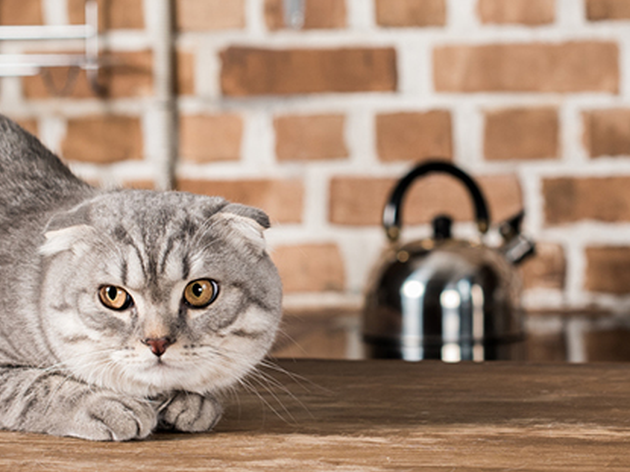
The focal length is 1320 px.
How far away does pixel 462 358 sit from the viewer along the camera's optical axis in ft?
5.62

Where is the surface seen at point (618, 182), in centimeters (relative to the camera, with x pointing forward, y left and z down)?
(201, -47, -8)

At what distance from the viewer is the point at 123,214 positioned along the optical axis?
3.80 feet

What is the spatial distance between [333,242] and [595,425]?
3.41 feet

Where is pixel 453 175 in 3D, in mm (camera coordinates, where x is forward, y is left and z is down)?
(1841, -193, -85)

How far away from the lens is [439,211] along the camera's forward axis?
2085 mm

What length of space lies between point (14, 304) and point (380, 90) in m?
0.98

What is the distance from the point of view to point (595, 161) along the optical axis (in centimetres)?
202

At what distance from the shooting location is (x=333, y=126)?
2.09 meters

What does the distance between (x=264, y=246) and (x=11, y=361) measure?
0.25m

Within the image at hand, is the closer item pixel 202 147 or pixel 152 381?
pixel 152 381

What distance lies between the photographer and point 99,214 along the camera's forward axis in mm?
1165

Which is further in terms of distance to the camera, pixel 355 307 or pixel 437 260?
pixel 355 307

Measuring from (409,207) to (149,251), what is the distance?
1000mm

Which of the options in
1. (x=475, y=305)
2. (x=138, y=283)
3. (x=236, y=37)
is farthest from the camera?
(x=236, y=37)

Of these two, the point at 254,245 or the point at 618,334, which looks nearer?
the point at 254,245

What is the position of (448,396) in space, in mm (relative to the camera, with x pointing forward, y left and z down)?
(1252, -128, 154)

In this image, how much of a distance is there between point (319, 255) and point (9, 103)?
560mm

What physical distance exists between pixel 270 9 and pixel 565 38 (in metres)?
0.46

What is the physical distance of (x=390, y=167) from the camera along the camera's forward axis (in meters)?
2.08

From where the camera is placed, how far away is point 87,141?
7.12ft

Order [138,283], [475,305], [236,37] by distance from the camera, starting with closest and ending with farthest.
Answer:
[138,283]
[475,305]
[236,37]

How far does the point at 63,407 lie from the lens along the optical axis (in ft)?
3.69
